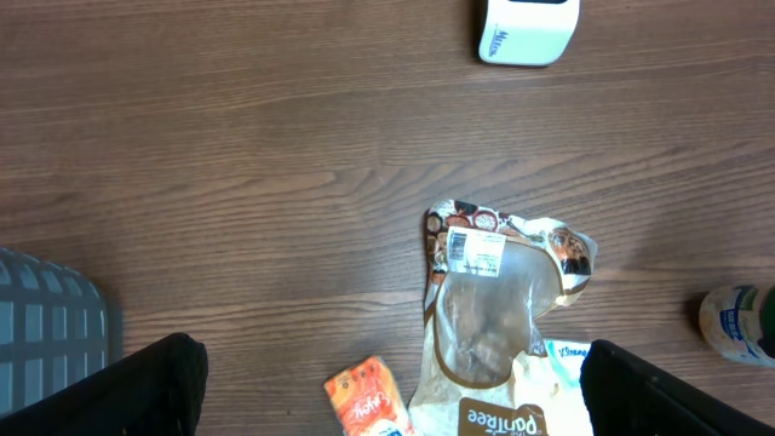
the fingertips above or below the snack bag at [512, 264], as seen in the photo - below
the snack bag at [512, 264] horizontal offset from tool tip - right: 98 mm
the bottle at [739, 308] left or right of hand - right
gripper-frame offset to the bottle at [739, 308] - right: 287 mm, down: 134 mm, forward: 184 mm
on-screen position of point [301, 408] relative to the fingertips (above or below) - below
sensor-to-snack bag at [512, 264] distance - 310 mm
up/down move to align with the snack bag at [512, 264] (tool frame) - down: 97 mm
